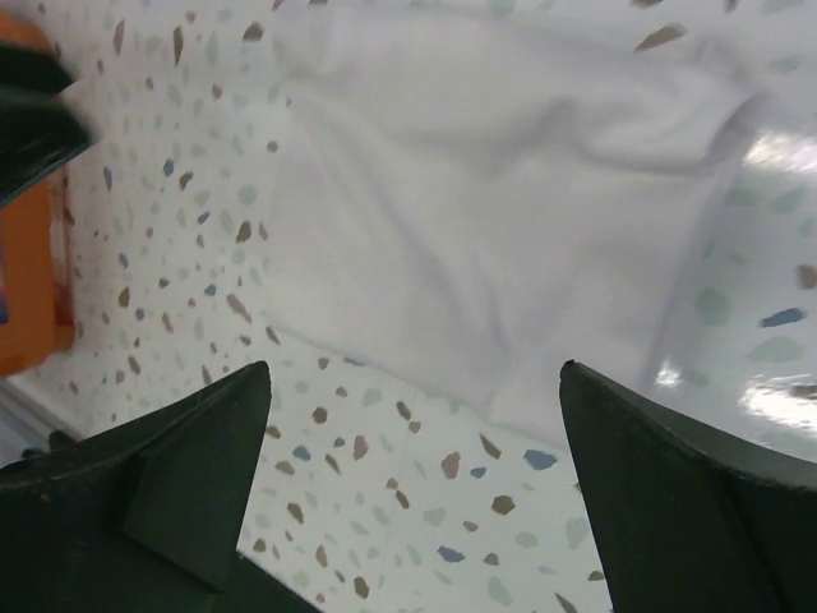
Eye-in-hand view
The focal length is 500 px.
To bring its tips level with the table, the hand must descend 139 millimetres.
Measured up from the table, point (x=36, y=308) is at 38 millimetres.
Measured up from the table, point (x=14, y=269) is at 54 millimetres.
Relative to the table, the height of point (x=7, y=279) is 60 millimetres.
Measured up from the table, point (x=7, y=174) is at 191 millimetres.
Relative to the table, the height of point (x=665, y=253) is 0 millimetres.
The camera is 261 millimetres above the table.
